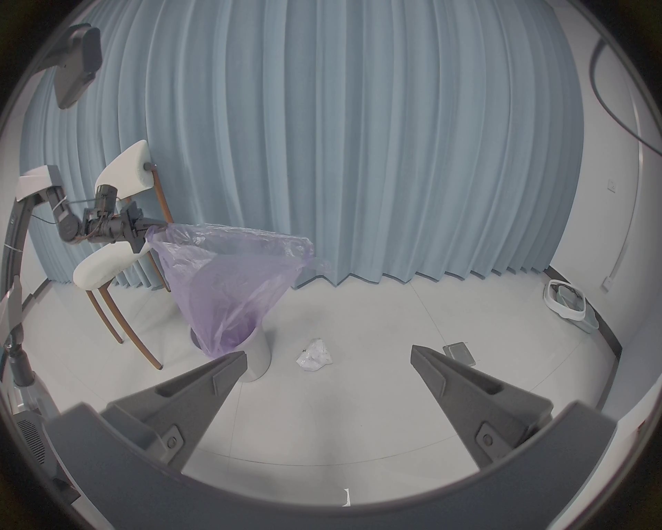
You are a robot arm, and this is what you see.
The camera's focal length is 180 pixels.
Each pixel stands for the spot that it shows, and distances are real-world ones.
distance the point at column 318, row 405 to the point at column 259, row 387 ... 7.5 in
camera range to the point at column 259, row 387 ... 18.2 in
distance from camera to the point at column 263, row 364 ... 19.2 in
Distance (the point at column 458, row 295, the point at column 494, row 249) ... 14.3 in
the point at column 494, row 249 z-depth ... 30.2 in
